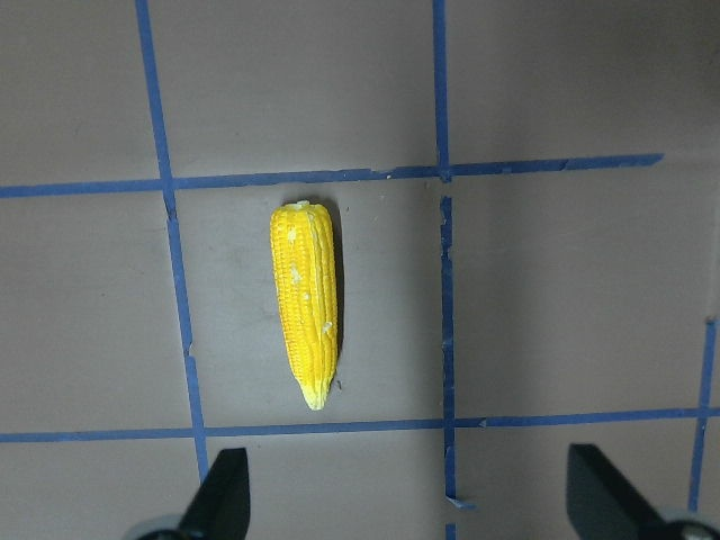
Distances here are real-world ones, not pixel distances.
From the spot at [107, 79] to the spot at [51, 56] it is 4.8 cm.
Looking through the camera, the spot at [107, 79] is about 43.0 cm away.
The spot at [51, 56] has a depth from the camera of 42.6 cm.
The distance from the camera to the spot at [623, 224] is 45.3 cm.
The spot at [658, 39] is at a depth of 41.8 cm.
